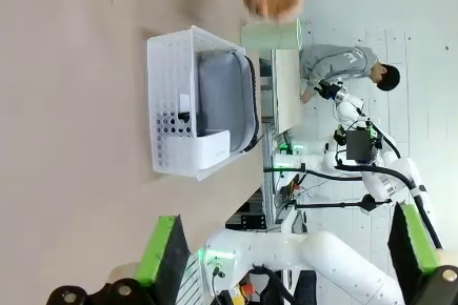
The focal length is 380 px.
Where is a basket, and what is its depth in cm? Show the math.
Pixel: (168, 92)
Edges: (195, 26), (195, 177)
Span in pixels = 177 - 26 = 151 px
Actual span ≈ 21.2 cm
Distance = focal length * actual span / span in pixels = 380 * 21.2 / 151 = 53.4 cm
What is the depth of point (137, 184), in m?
0.491
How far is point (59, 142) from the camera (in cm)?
34.5
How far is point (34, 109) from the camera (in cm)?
31.0
